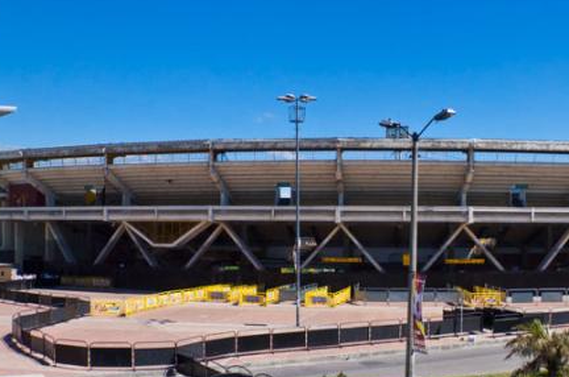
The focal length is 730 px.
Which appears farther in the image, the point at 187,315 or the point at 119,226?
the point at 119,226

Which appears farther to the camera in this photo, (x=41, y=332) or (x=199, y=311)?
(x=199, y=311)

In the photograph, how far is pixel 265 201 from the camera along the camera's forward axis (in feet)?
206

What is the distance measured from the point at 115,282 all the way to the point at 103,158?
10438mm

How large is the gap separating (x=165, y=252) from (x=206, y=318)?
1057 inches

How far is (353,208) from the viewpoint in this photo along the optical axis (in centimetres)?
5495

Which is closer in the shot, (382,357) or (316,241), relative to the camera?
(382,357)

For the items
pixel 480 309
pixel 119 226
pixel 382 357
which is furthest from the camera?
pixel 119 226

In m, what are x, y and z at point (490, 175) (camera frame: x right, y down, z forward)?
(16.04, -0.98, 55.67)

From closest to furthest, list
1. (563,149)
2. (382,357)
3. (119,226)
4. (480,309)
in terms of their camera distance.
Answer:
(382,357)
(480,309)
(563,149)
(119,226)

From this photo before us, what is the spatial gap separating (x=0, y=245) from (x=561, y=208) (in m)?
58.7

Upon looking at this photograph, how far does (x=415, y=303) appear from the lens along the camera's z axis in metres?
18.5

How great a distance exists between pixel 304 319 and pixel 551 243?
29.5 metres

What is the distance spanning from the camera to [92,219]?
63.7 meters

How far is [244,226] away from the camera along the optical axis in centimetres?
6265

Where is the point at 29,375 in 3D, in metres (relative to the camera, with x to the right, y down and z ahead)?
(-8.94, 6.60, 26.62)

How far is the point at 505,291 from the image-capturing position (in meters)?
50.6

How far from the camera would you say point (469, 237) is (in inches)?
2404

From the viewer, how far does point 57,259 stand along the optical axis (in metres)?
76.8

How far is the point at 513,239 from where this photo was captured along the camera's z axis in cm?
6345

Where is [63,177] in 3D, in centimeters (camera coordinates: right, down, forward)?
(-1930, -93, 6681)

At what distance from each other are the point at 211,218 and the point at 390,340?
27.3 meters

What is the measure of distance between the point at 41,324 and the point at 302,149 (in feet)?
81.3
